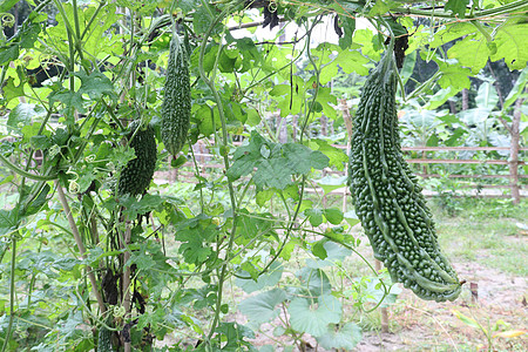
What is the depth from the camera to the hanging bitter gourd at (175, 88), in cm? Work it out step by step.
Edge pixels: (175, 34), (175, 156)
Real span parallel to the image plane ≈ 29.8 cm
Span in pixels = 156 − 34 = 122 px
Focal length ≈ 400 px
Distance from the camera = focal length × real span ÷ span in pixels = 400 × 29.8 ÷ 122 = 97.7 cm
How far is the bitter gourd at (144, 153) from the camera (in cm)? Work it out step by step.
Edge pixels: (148, 124), (132, 196)
Real span parallel to the image plane ≈ 21.5 cm
Span in pixels = √((148 − 132)² + (196 − 124)²) = 74 px
Distance from the camera = focal length × real span ÷ span in pixels = 400 × 21.5 ÷ 74 = 116.2 cm
